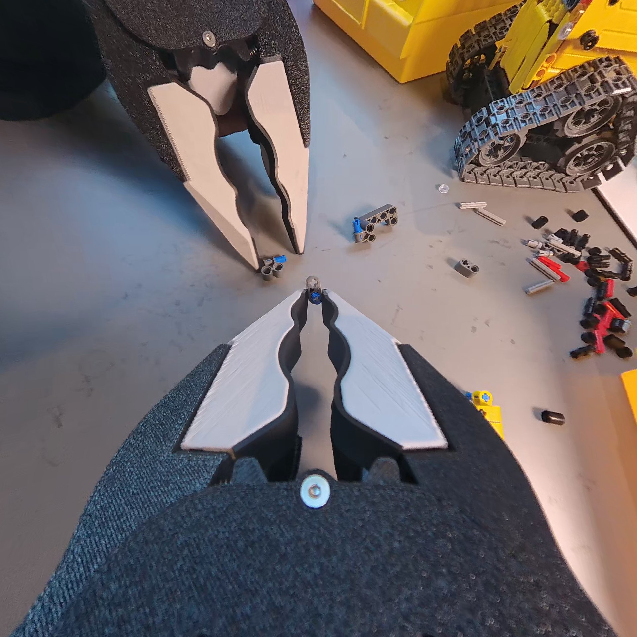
How far do you reckon pixel (220, 426) is from the blue pin at (316, 299)?
88 mm

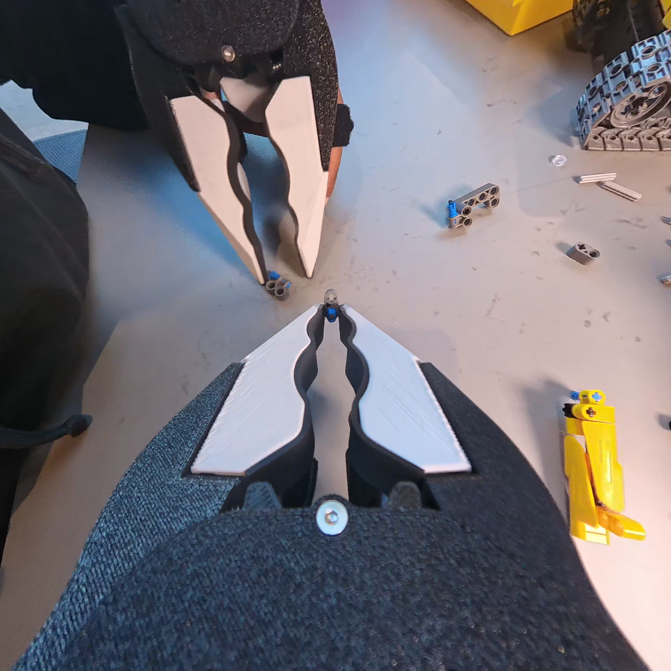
How far do you reckon the small grey connector at (583, 253) is from the blue pin at (453, 209)?
85 mm

